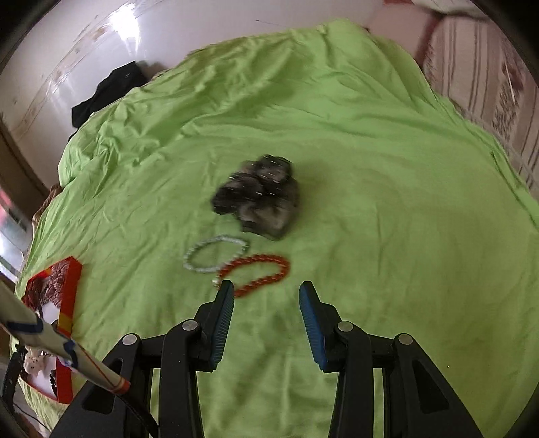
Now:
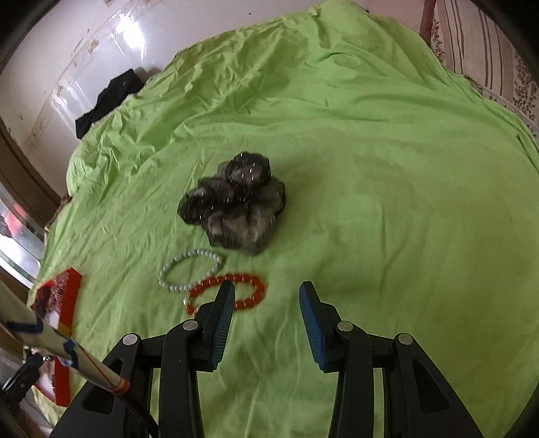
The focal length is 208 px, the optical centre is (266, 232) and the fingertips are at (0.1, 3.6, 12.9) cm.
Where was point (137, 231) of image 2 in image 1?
[150, 220]
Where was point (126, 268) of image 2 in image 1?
[139, 255]
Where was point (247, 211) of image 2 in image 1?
[273, 203]
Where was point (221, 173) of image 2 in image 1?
[247, 171]
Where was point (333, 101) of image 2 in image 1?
[334, 116]
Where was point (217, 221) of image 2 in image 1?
[249, 210]
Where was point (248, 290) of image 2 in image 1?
[274, 268]
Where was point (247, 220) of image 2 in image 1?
[273, 211]
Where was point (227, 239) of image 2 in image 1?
[257, 225]
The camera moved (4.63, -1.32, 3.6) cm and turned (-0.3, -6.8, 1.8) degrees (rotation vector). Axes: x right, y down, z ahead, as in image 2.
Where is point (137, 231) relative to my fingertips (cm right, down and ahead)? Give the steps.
In image 1: (150, 220)
Lens distortion: too large to triangulate
Depth by eye ≈ 25.7 cm
Right of the camera ≈ -18.5 cm
Down from the camera ≈ -0.2 cm
Offset = (right, down, depth) - fingertips = (-18.5, -0.2, 25.7) - (0.1, 3.6, 12.9) = (-18.6, -3.8, 12.8) cm
Between the fingers? no
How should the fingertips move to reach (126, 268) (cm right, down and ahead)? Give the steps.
In image 1: (139, 255)
Lens distortion: too large to triangulate
Depth by eye ≈ 22.3 cm
Right of the camera ≈ -18.3 cm
Down from the camera ≈ 4.7 cm
Offset = (right, down, depth) - fingertips = (-18.3, 4.7, 22.3) - (0.1, 3.6, 12.9) = (-18.4, 1.1, 9.4) cm
Between the fingers? no
